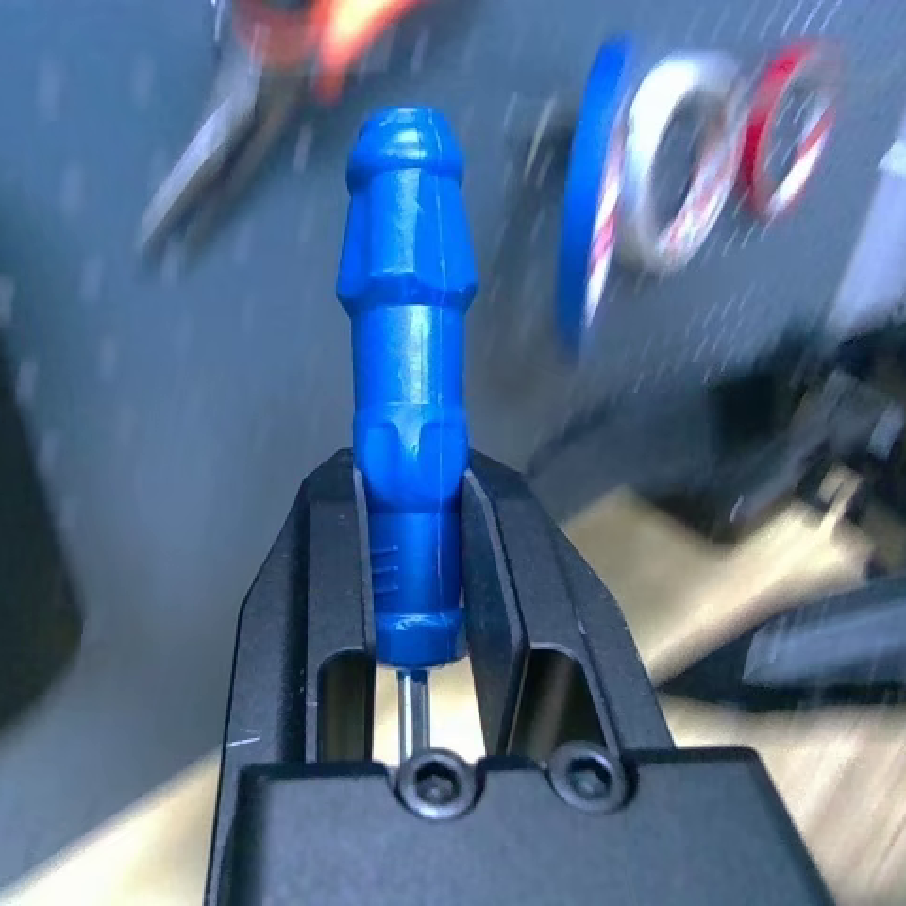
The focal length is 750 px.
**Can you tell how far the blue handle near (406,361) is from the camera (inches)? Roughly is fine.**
The camera is 5in from the blue handle near (406,361).

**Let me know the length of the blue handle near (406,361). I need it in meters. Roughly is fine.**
Approximately 0.09m.

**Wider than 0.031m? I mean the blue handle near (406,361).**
no

